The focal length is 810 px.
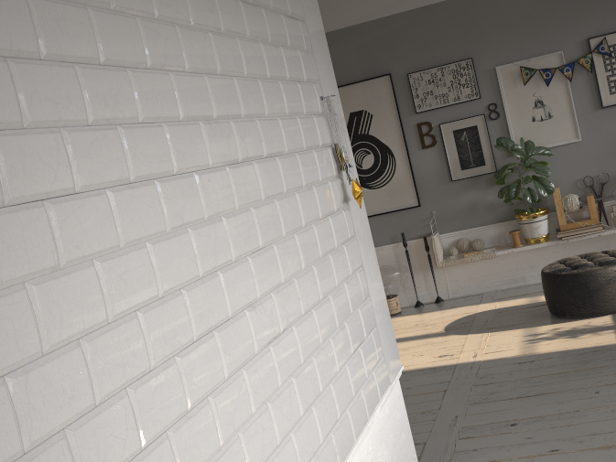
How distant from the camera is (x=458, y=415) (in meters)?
4.35

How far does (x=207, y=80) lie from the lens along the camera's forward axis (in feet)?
6.85

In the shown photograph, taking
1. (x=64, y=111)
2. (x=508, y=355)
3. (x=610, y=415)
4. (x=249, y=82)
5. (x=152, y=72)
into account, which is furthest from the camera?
(x=508, y=355)

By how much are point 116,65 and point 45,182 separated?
40 centimetres

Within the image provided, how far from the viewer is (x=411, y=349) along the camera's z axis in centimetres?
594

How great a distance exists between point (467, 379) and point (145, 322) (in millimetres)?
3654

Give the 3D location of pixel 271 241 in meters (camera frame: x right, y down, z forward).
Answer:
(-0.10, 0.03, 2.29)

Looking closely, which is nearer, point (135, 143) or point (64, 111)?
point (64, 111)

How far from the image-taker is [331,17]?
7.32m

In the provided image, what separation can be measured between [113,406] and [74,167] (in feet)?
1.39

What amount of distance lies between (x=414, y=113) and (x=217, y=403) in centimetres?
573

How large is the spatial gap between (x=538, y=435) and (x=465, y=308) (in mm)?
3002

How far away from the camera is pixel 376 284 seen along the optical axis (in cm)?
326

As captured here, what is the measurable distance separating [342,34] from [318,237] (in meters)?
4.98

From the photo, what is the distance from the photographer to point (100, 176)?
1.54 meters

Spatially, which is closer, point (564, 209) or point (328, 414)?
point (328, 414)

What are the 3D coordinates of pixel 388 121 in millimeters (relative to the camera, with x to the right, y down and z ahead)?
(731, -997, 7287)

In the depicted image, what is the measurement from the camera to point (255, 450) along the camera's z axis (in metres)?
1.93

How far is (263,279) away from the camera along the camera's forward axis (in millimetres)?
2173

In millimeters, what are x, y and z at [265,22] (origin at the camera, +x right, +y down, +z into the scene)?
(-135, -673, 2608)

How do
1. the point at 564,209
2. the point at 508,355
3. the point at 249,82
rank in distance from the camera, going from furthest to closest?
the point at 564,209 → the point at 508,355 → the point at 249,82

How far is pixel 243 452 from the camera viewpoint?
1870mm
